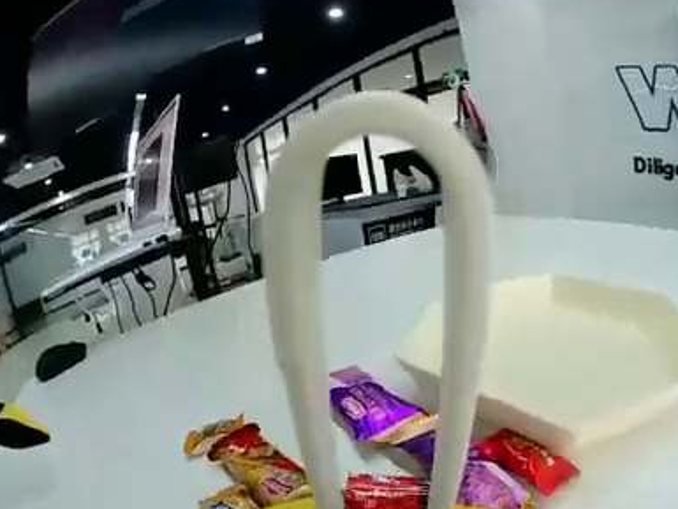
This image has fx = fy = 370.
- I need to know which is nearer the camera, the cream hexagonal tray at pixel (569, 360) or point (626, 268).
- The cream hexagonal tray at pixel (569, 360).
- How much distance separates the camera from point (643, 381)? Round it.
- About 16 cm.
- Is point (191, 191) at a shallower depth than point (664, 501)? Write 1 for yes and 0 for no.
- 0
